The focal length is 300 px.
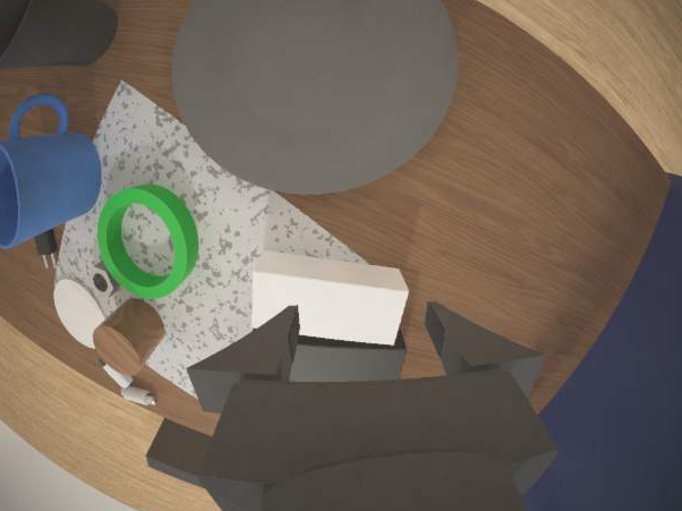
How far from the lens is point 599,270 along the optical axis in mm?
261

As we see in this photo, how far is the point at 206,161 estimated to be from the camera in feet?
0.723

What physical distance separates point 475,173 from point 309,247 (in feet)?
0.490

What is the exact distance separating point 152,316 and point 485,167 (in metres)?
0.337

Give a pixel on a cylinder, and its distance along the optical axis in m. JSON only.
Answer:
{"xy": [129, 337], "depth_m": 0.221}

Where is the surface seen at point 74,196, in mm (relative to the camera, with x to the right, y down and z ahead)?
(-228, -52, 187)

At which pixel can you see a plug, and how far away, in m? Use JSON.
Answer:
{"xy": [138, 395], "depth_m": 0.297}

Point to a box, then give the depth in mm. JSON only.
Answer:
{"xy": [330, 296], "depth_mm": 215}

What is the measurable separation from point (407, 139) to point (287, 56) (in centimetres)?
10.9

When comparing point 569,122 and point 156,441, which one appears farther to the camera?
point 156,441

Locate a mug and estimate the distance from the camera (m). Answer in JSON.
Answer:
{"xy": [41, 178], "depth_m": 0.144}

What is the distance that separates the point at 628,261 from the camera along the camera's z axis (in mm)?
257

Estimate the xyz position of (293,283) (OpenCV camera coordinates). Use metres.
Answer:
(-0.033, 0.020, 0.212)

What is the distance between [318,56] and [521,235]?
22.8cm

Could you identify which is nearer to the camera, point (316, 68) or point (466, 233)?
point (316, 68)

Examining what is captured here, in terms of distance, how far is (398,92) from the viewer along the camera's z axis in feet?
0.649

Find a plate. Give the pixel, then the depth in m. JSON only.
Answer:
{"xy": [314, 83], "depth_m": 0.198}

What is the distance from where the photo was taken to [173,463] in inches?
45.84

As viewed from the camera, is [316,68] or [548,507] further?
[548,507]

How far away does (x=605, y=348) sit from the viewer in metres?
0.277

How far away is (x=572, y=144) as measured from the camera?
0.214 meters

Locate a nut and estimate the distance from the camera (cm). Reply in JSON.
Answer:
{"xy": [101, 282], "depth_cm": 25.0}

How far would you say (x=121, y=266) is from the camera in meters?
0.233
